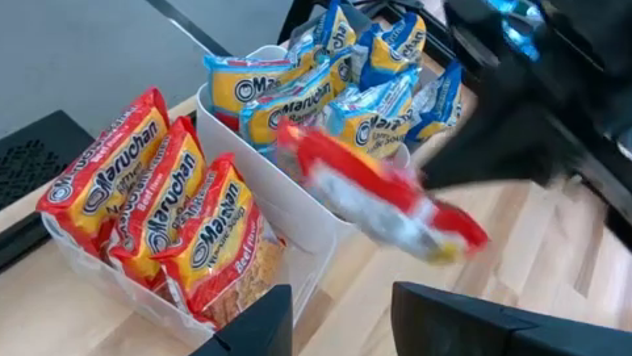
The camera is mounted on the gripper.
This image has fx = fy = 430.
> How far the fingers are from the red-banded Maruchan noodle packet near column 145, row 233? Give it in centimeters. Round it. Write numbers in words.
twenty-two centimetres
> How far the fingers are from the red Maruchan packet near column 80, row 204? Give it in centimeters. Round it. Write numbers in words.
twenty-three centimetres
